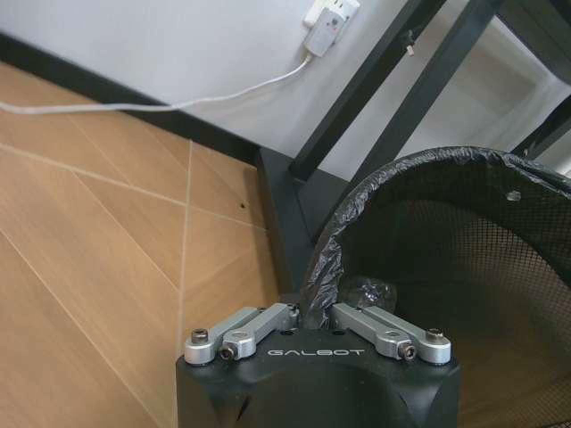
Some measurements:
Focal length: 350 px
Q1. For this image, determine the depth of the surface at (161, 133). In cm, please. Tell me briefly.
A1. The surface at (161, 133) is at a depth of 79.7 cm.

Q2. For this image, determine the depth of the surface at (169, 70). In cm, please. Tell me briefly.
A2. The surface at (169, 70) is at a depth of 73.5 cm.

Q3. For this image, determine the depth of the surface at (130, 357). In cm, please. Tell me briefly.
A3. The surface at (130, 357) is at a depth of 43.1 cm.

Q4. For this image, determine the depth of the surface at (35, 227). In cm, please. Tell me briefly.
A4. The surface at (35, 227) is at a depth of 48.0 cm.

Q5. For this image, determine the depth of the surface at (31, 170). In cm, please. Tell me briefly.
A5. The surface at (31, 170) is at a depth of 53.9 cm.

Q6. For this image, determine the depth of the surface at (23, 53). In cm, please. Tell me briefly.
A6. The surface at (23, 53) is at a depth of 66.2 cm.

